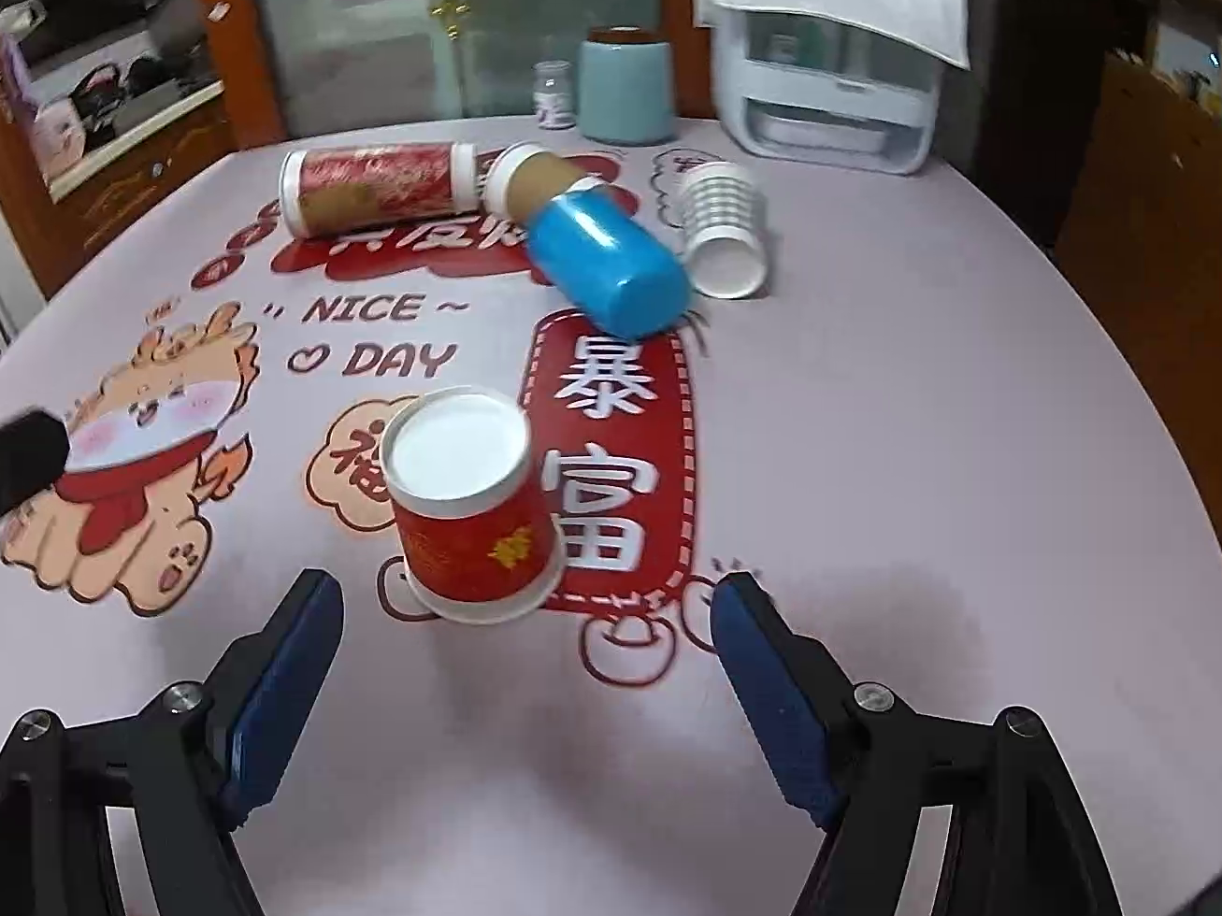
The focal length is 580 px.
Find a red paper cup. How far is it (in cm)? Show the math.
Pixel: (482, 546)
Endpoints: (396, 524), (540, 488)
Size in pixels = √((540 − 396)² + (524 − 488)²) = 148 px
True size ≈ 5.3 cm
Depth = focal length × true size / size in pixels = 580 × 5.3 / 148 = 20.8 cm
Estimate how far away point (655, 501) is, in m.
0.265
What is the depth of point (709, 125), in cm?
64.0
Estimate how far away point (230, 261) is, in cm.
49.3
